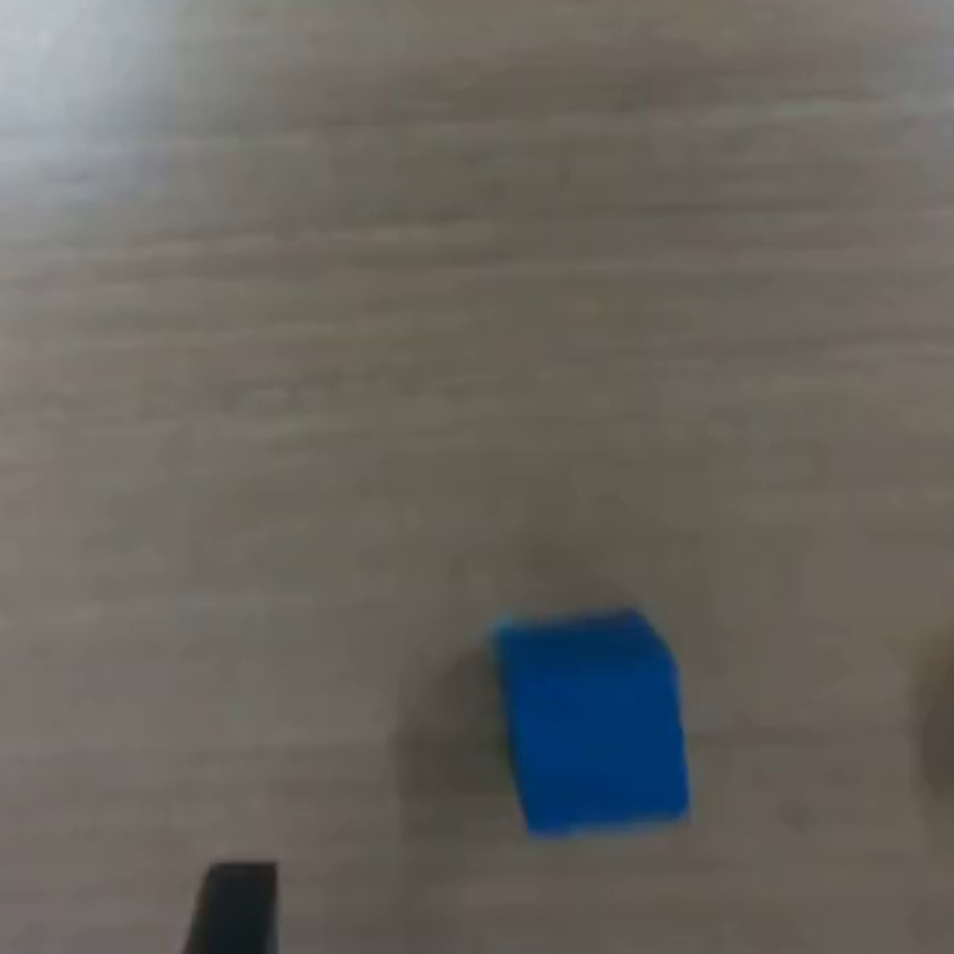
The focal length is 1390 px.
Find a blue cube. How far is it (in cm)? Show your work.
Pixel: (590, 686)
Opposite edges: (510, 733), (677, 710)
Apparent size = sqrt((677 - 510)^2 + (733 - 710)^2) = 169 px
True size ≈ 2.6 cm
Depth = focal length * true size / apparent size = 1390 * 2.6 / 169 = 21.4 cm
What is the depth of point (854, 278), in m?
0.24
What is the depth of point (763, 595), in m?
0.24
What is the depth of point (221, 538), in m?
0.24
